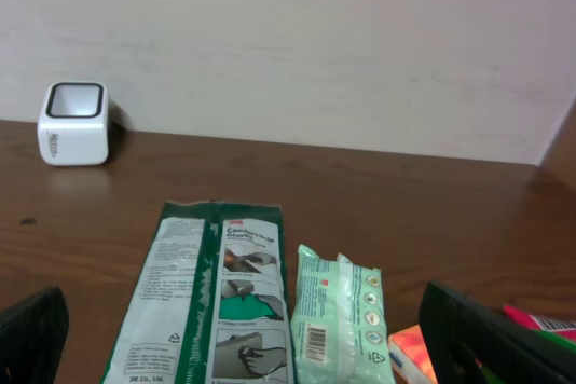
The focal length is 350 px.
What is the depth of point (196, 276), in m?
0.31
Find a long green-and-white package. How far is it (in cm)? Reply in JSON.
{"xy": [204, 333], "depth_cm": 26.0}
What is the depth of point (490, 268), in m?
0.38
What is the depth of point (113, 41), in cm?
54.0
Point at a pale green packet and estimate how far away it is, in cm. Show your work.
Location: (339, 319)
Edge pixels: (293, 314), (383, 314)
Size in pixels = 383 - 293 = 90 px
Actual size ~ 7.7 cm
Depth = focal length * actual size / size in pixels = 350 * 7.7 / 90 = 29.9 cm
